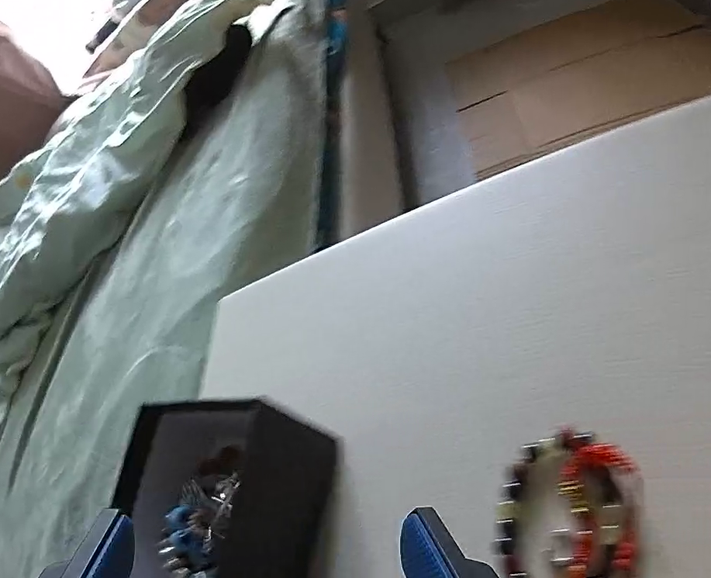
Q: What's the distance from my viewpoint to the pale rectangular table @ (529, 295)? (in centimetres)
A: 20.7
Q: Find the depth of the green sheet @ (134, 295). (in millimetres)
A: 492
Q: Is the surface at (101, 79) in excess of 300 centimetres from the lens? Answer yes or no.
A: no
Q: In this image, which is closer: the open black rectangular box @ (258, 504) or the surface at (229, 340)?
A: open black rectangular box @ (258, 504)
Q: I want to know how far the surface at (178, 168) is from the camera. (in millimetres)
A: 615
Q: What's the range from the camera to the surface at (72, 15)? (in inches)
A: 76.0
